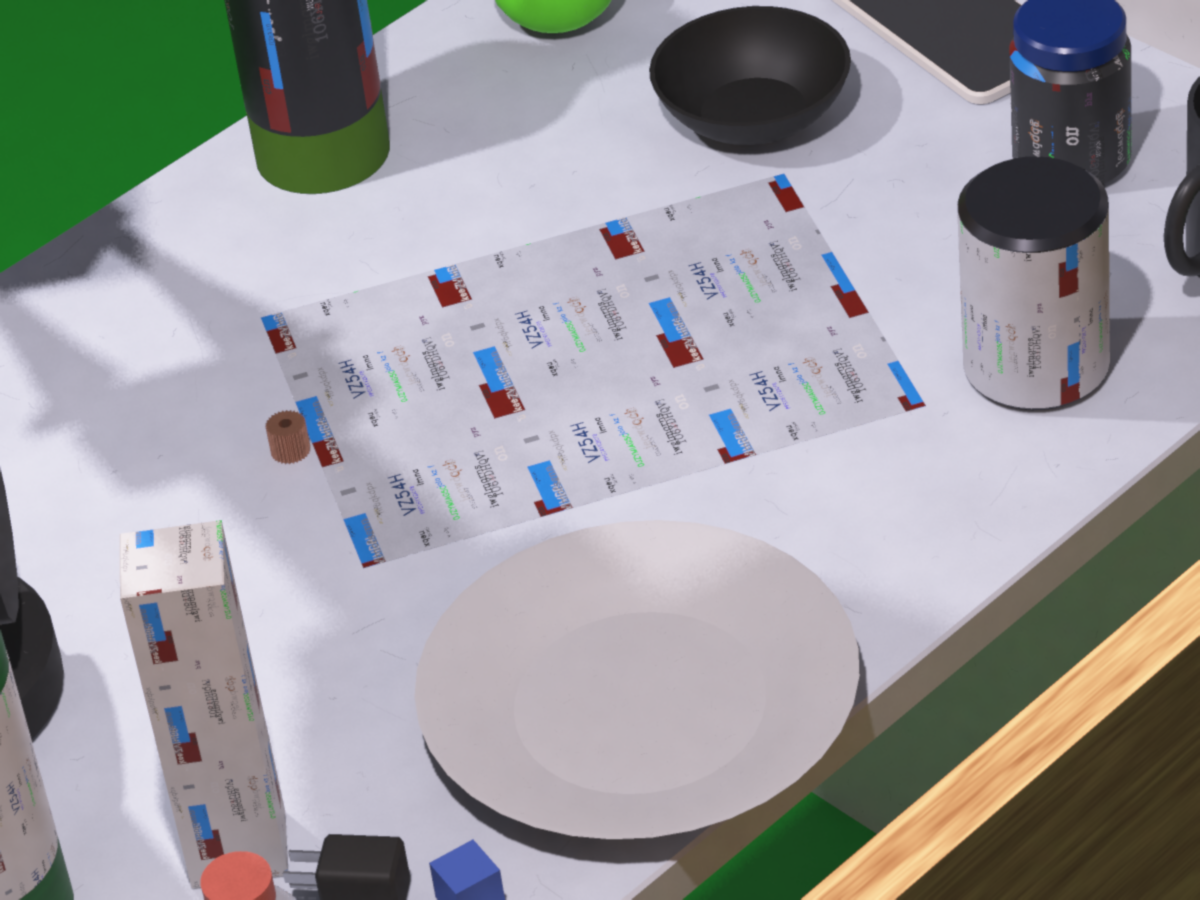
The distance between the lens and the box at (202, 694) is 1.6 m.
The surface at (859, 770) lies at roughly 2.8 m from the camera.
The bowl at (750, 73) appears at a camera distance of 2.1 m.
